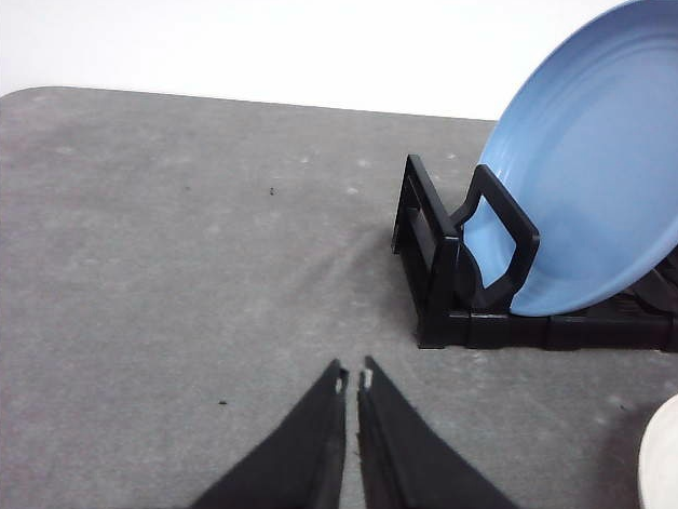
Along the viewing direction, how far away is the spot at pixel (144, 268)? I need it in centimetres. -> about 34.2 cm
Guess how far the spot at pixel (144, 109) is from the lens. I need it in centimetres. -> about 62.3 cm
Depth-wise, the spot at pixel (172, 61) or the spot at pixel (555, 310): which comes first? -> the spot at pixel (555, 310)
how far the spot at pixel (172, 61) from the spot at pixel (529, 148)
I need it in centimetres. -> about 50.2 cm
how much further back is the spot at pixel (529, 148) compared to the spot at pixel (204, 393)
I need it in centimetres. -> about 11.4 cm
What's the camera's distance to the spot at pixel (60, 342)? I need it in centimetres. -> about 27.8 cm
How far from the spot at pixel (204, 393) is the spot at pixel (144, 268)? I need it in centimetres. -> about 12.5 cm
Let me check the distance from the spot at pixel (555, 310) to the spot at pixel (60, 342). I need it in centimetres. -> about 27.2 cm
